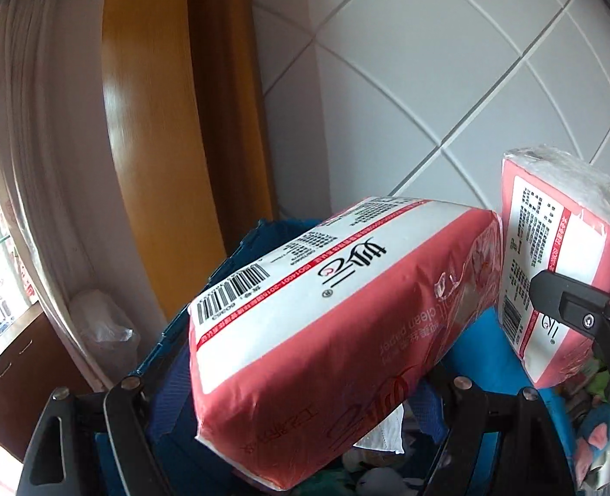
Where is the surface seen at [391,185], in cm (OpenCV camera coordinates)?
(21.9, -15.8, 63.4)

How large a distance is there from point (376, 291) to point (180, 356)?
7.2cm

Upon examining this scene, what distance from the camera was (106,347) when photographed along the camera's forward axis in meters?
0.775

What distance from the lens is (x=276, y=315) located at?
0.075 metres

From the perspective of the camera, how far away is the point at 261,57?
528 millimetres

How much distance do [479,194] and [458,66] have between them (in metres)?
0.345

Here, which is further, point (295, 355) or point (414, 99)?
point (414, 99)

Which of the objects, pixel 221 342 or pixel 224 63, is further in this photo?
pixel 224 63

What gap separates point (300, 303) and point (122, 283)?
117.7cm

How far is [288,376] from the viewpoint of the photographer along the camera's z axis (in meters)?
0.062

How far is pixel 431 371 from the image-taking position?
0.265 ft

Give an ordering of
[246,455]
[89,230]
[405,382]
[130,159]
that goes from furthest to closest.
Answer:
[89,230]
[130,159]
[405,382]
[246,455]

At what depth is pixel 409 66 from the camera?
493 millimetres

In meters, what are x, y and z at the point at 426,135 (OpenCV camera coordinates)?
(0.298, -0.275, 0.564)

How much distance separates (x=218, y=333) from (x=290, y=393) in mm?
30

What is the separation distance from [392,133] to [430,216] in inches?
22.50

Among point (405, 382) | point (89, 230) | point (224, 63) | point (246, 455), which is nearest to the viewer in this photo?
point (246, 455)

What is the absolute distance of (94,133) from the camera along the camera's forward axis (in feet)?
2.220

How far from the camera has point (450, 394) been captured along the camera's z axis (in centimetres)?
6.9

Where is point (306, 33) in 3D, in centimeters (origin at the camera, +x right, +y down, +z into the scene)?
(1.1, -51.7, 49.0)

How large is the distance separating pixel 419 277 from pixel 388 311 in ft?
0.050

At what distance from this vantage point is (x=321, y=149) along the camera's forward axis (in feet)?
2.032

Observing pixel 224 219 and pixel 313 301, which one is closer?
pixel 313 301
